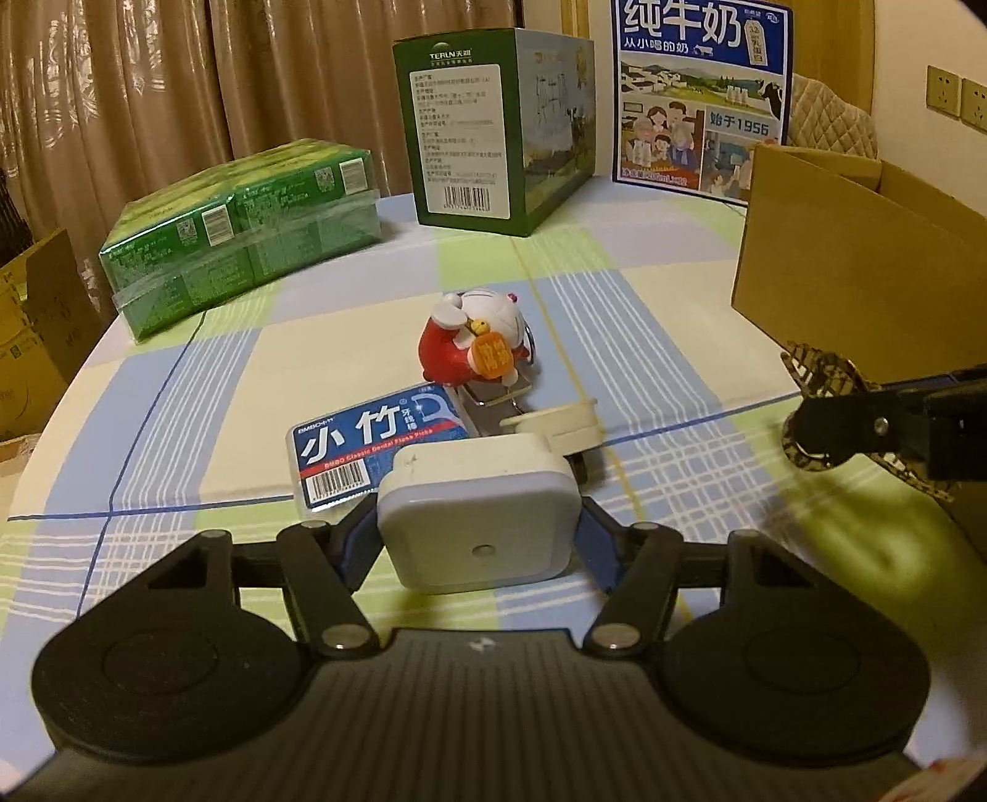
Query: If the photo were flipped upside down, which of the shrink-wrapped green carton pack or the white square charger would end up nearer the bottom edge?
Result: The shrink-wrapped green carton pack.
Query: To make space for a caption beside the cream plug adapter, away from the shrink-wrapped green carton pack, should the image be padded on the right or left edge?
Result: Right.
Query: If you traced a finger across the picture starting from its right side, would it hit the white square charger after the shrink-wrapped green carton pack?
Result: No.
